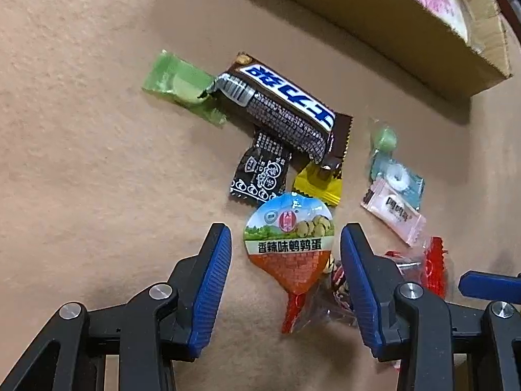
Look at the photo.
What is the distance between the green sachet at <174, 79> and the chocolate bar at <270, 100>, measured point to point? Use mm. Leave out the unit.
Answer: 51
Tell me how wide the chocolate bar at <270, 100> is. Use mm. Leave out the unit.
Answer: 27
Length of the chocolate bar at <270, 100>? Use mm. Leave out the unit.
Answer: 72
